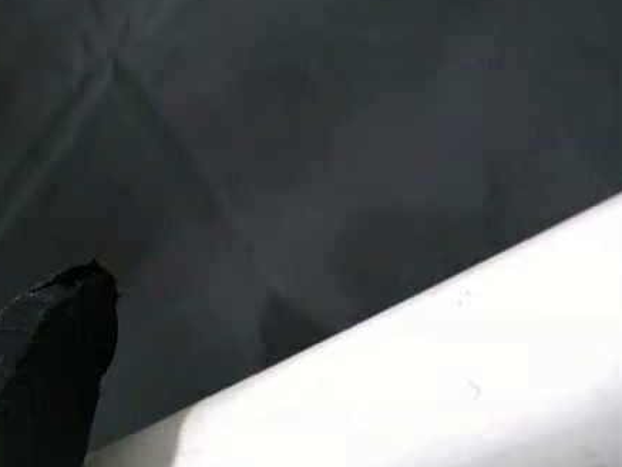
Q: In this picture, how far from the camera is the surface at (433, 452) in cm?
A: 7.4 centimeters.
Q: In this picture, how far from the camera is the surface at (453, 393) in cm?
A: 7.3 centimeters.
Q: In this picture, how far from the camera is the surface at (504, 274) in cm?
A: 7.2 centimeters.
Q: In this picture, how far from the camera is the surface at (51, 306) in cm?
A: 7.7 centimeters.
